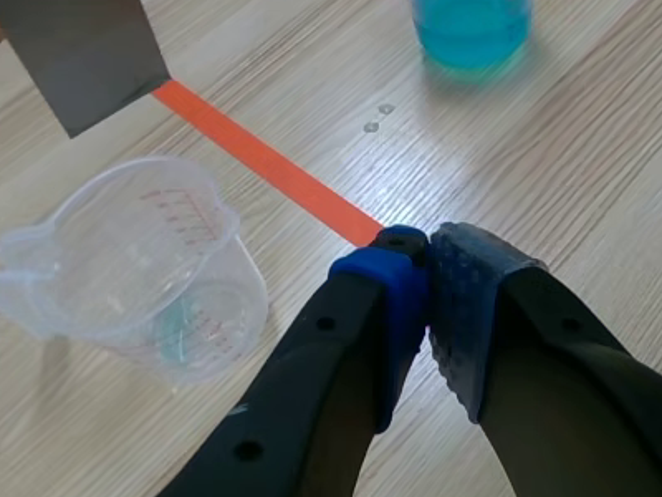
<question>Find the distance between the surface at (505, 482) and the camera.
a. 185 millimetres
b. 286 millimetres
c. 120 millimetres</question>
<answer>b</answer>
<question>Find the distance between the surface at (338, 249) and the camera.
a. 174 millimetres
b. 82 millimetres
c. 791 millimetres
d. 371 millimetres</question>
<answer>d</answer>
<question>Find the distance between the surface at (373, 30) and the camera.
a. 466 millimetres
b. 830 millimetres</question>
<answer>a</answer>
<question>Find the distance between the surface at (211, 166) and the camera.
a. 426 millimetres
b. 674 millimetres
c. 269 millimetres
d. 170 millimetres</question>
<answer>a</answer>
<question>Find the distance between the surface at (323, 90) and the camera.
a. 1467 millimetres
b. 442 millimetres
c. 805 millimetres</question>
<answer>b</answer>
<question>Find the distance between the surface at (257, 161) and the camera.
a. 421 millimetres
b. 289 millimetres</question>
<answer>a</answer>
